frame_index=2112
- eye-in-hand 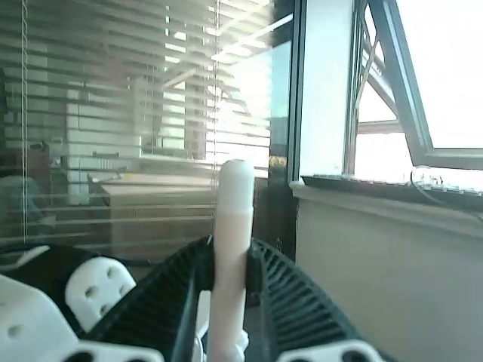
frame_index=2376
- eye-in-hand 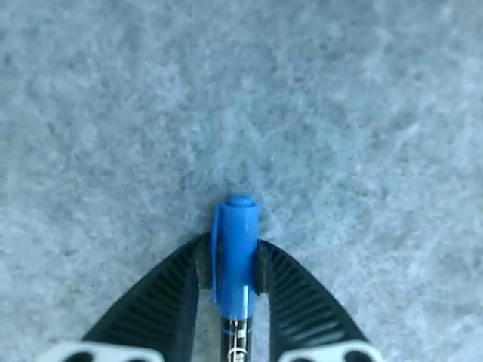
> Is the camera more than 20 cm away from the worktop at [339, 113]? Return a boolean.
false
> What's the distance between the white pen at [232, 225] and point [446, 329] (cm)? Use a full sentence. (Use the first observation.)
The direct distance between the white pen at [232, 225] and point [446, 329] works out to 49.9 cm.
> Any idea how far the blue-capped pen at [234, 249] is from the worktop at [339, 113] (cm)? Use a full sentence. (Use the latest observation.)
A straight line from the blue-capped pen at [234, 249] to the worktop at [339, 113] would be 5.5 cm long.
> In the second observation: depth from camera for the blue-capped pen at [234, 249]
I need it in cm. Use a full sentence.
Measured from the camera, the blue-capped pen at [234, 249] is 10.8 cm away.
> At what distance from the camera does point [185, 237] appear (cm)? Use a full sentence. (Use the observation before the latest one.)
Looking through the camera, point [185, 237] is about 69.0 cm away.
